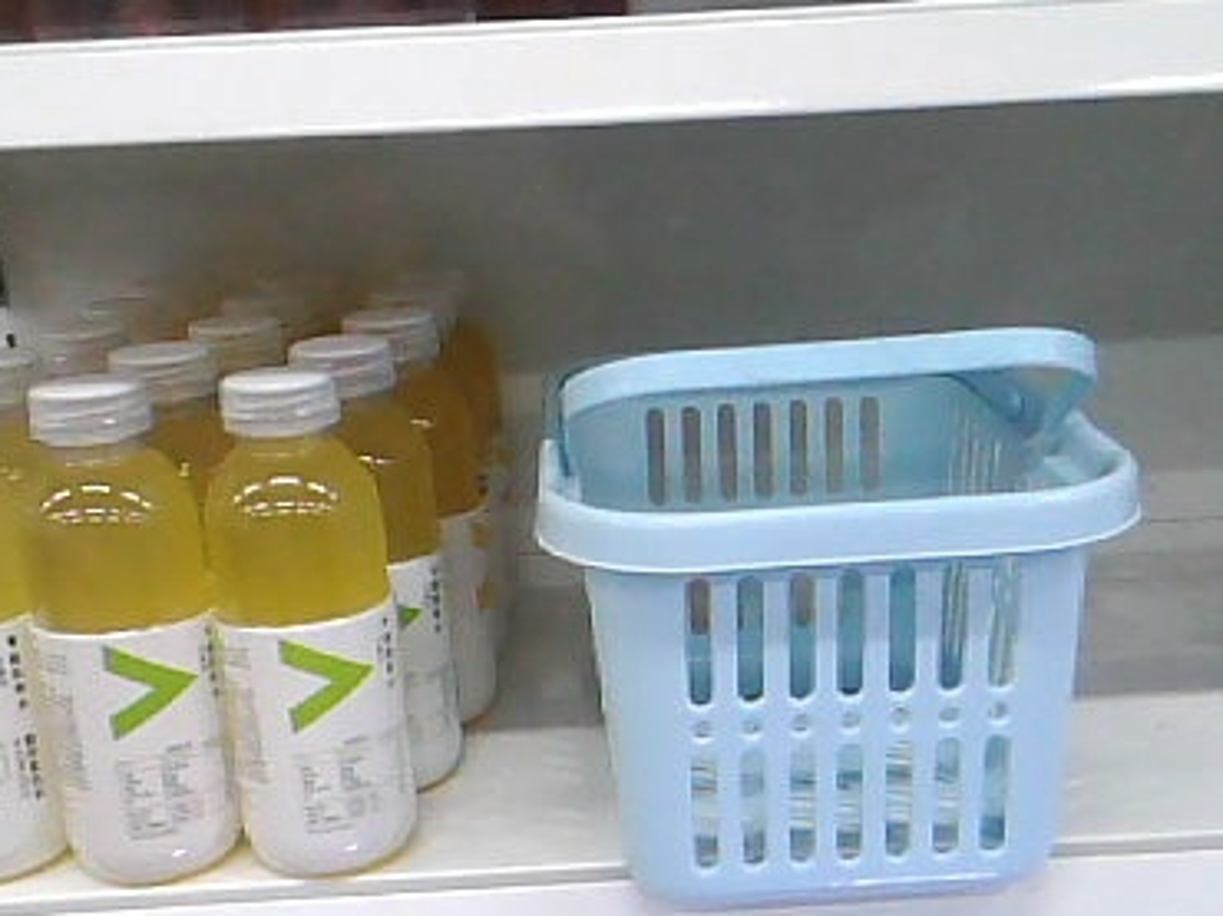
The basket is approximately 16 cm in width.
